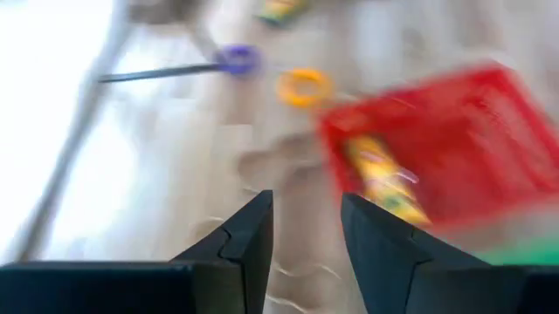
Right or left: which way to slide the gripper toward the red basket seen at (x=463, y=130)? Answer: Right.
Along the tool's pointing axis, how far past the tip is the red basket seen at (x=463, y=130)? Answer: About 15.7 centimeters.
